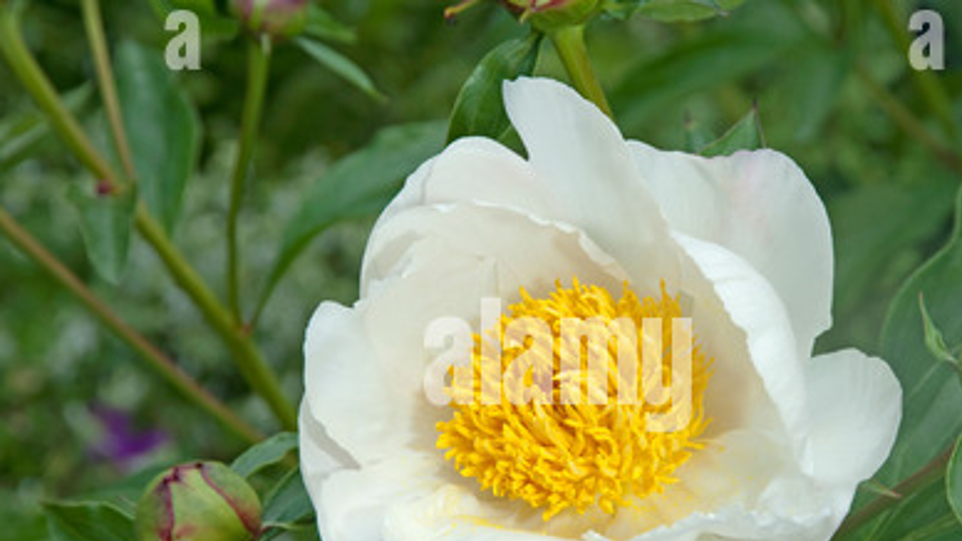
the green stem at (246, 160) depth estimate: 52.2 cm
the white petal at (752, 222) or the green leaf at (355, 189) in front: the white petal
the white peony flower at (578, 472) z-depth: 39.9 cm
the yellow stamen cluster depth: 39.8 cm
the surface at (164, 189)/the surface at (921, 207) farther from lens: the surface at (921, 207)
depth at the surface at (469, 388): 40.8 cm
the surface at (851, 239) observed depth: 67.5 cm
